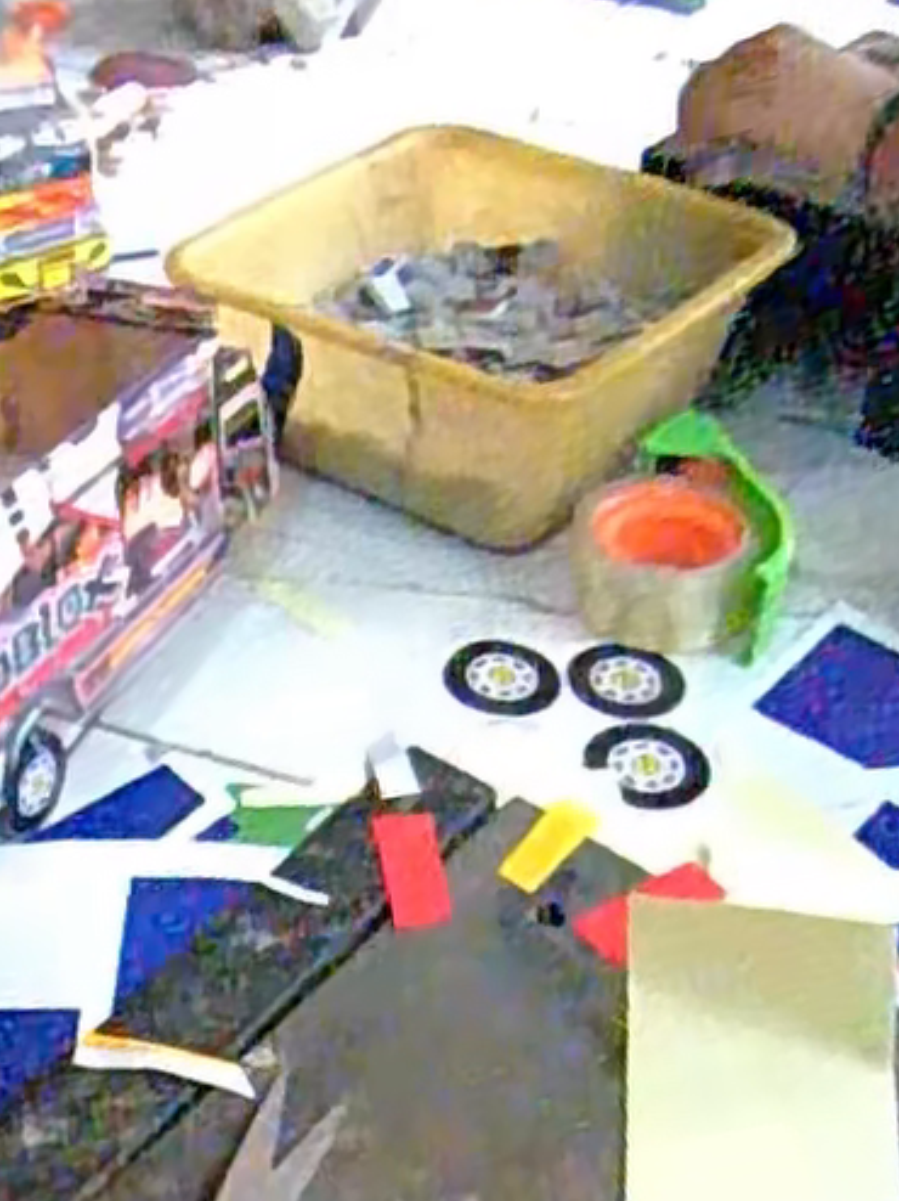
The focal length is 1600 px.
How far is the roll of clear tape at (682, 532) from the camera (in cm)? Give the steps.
Opposite edges: (686, 409), (686, 657)
True size ≈ 12.9 cm
Size in the image = 657 − 409 = 248 px
Depth = focal length × true size / size in the image = 1600 × 12.9 / 248 = 83.2 cm
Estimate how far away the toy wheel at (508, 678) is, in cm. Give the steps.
Opposite edges: (446, 662), (558, 695)
True size ≈ 5.8 cm
Size in the image = √((558 − 446)² + (695 − 662)²) = 117 px
Depth = focal length × true size / size in the image = 1600 × 5.8 / 117 = 79.3 cm
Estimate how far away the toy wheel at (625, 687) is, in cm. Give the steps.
Opposite edges: (567, 667), (683, 696)
True size ≈ 6.0 cm
Size in the image = √((683 − 567)² + (696 − 667)²) = 120 px
Depth = focal length × true size / size in the image = 1600 × 6.0 / 120 = 80.0 cm
